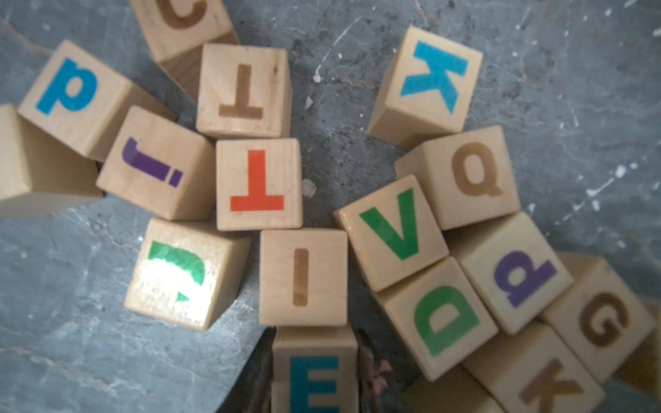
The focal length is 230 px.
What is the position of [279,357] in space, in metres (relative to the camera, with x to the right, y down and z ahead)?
(-0.013, 0.047, 0.077)

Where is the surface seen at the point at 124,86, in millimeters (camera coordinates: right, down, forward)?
(-68, -40, 81)

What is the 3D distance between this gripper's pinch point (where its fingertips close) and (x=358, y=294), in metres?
0.025

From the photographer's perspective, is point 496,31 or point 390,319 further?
point 496,31

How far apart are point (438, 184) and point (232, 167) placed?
72 mm

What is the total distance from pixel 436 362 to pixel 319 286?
0.047m

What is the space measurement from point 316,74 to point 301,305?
97 mm

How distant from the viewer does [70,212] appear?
10.7cm

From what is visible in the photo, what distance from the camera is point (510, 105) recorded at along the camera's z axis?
0.114 meters

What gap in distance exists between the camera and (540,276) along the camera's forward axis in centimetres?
8.1

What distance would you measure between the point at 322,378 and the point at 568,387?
85 millimetres

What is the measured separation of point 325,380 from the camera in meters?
0.078

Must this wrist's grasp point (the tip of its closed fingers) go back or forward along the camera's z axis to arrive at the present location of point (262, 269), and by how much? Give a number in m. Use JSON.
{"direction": "back", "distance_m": 0.017}

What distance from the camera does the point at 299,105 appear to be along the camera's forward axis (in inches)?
4.39

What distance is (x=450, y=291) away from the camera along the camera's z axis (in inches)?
3.16

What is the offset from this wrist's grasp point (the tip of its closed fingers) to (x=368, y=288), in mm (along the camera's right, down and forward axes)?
(22, -15, 13)

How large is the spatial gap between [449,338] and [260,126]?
0.094 meters

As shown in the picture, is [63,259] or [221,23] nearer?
[221,23]

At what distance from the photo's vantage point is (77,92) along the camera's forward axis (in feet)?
0.264

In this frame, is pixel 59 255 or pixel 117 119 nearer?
pixel 117 119

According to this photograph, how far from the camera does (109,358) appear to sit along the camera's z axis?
0.343 ft

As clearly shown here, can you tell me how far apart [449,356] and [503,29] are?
0.144 m

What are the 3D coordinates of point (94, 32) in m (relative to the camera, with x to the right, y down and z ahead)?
(-0.108, -0.078, 0.111)

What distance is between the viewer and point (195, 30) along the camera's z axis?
0.082 meters

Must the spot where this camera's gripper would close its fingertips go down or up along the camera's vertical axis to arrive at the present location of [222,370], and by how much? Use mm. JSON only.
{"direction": "down", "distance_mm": 19}
